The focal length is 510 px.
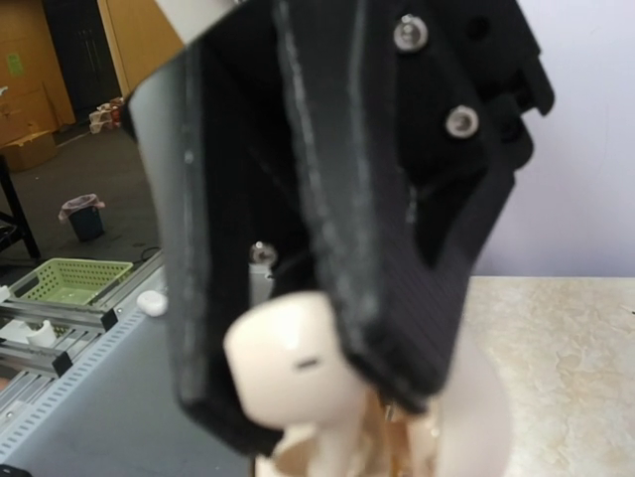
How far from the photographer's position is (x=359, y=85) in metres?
0.06

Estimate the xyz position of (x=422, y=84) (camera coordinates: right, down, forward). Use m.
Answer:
(0.021, -0.029, 0.093)

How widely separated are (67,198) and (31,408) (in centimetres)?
404.5

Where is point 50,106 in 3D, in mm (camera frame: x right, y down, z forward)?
(-2809, -1411, 4968)

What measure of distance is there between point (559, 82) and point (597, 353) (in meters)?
0.34

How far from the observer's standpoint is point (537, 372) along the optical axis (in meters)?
0.52

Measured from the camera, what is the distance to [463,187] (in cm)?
9.6

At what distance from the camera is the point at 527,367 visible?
0.53m

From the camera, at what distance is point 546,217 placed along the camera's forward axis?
693mm

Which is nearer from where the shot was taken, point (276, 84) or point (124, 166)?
point (276, 84)

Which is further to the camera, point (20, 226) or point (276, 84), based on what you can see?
point (20, 226)

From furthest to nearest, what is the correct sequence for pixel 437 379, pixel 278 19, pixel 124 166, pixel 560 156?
pixel 124 166, pixel 560 156, pixel 278 19, pixel 437 379

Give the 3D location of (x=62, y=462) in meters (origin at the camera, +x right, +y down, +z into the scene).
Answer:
(-0.282, 0.251, 0.507)

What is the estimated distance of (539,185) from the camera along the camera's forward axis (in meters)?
0.68

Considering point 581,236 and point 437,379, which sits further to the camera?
point 581,236

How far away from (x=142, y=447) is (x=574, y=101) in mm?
677

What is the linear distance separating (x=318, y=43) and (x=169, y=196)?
0.03 m

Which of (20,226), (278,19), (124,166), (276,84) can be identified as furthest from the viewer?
(124,166)

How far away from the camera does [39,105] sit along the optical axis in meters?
4.87

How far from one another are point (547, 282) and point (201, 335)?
0.70 meters

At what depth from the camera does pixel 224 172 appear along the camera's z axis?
8.5 cm

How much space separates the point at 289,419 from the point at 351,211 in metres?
0.02

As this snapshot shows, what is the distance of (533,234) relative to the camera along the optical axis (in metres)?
0.71
